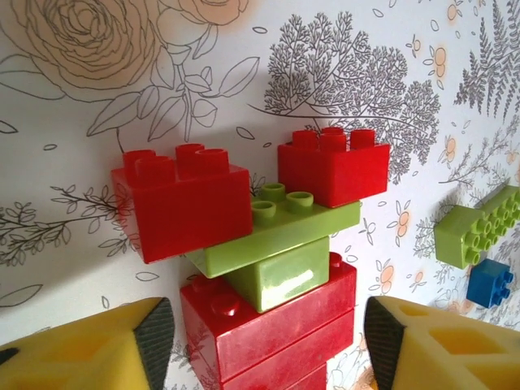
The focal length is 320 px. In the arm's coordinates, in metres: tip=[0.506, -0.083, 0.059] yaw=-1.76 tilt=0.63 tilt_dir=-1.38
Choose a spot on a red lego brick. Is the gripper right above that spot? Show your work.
Red lego brick: pixel (342, 174)
Going straight down, the gripper lands at: (250, 295)
Gap right in the picture ≈ 0.038 m
Gap up in the picture ≈ 0.036 m
Picture right, in the arm's axes = (cos(yaw), sin(yaw)) = (cos(-1.76), sin(-1.76)) = (-0.188, -0.982)
Picture up, in the arm's axes = (-sin(yaw), cos(yaw)) = (0.982, -0.188)
Move = gap right * picture right + gap up * picture up = 0.038 * (-0.188, -0.982) + 0.036 * (0.982, -0.188) = (0.028, -0.044) m
Goal = tip + move = (0.506, -0.083) + (0.028, -0.044) = (0.534, -0.127) m
Distance to move = sqrt(0.028^2 + (-0.044)^2) = 0.052 m
Lined up (within 0.02 m)? 0.052 >= 0.02, so no
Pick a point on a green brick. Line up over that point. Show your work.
Green brick: pixel (289, 221)
Going straight down, the gripper lands at: (250, 295)
Gap right in the picture ≈ 0.014 m
Gap up in the picture ≈ 0.023 m
Picture right, in the arm's axes = (cos(yaw), sin(yaw)) = (cos(-1.76), sin(-1.76)) = (-0.188, -0.982)
Picture up, in the arm's axes = (-sin(yaw), cos(yaw)) = (0.982, -0.188)
Move = gap right * picture right + gap up * picture up = 0.014 * (-0.188, -0.982) + 0.023 * (0.982, -0.188) = (0.020, -0.018) m
Goal = tip + move = (0.506, -0.083) + (0.020, -0.018) = (0.526, -0.101) m
Distance to move = sqrt(0.020^2 + (-0.018)^2) = 0.027 m
Lined up before moving (within 0.02 m)? 0.027 >= 0.02, so no
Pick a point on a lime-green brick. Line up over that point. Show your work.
Lime-green brick: pixel (277, 279)
Going straight down, the gripper lands at: (250, 295)
Gap right in the picture ≈ 0.009 m
Gap up in the picture ≈ 0.004 m
Picture right, in the arm's axes = (cos(yaw), sin(yaw)) = (cos(-1.76), sin(-1.76)) = (-0.188, -0.982)
Picture up, in the arm's axes = (-sin(yaw), cos(yaw)) = (0.982, -0.188)
Move = gap right * picture right + gap up * picture up = 0.009 * (-0.188, -0.982) + 0.004 * (0.982, -0.188) = (0.002, -0.010) m
Goal = tip + move = (0.506, -0.083) + (0.002, -0.010) = (0.508, -0.093) m
Distance to move = sqrt(0.002^2 + (-0.010)^2) = 0.010 m
Lined up before moving (within 0.02 m)? 0.010 < 0.02, so yes
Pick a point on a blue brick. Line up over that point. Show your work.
Blue brick: pixel (490, 278)
Going straight down, the gripper lands at: (250, 295)
Gap right in the picture ≈ 0.249 m
Gap up in the picture ≈ -0.080 m (as if seen from straight overhead; perspective puts the point's pixel above the landing spot)
Picture right, in the arm's axes = (cos(yaw), sin(yaw)) = (cos(-1.76), sin(-1.76)) = (-0.188, -0.982)
Picture up, in the arm's axes = (-sin(yaw), cos(yaw)) = (0.982, -0.188)
Move = gap right * picture right + gap up * picture up = 0.249 * (-0.188, -0.982) + (-0.080) * (0.982, -0.188) = (-0.125, -0.229) m
Goal = tip + move = (0.506, -0.083) + (-0.125, -0.229) = (0.381, -0.312) m
Distance to move = sqrt((-0.125)^2 + (-0.229)^2) = 0.261 m
Lined up before moving (within 0.02 m)? 0.261 >= 0.02, so no
